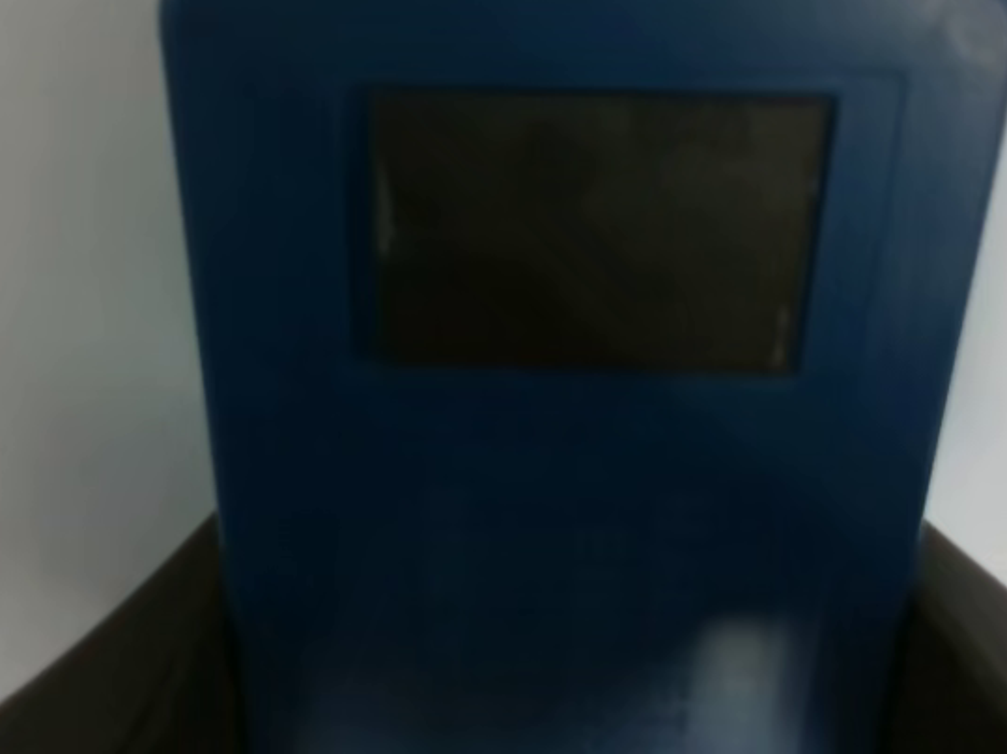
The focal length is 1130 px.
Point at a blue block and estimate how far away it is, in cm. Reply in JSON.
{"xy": [583, 327], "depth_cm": 8.1}
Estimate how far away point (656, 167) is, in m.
0.076
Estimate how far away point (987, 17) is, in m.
0.072
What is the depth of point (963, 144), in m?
0.076
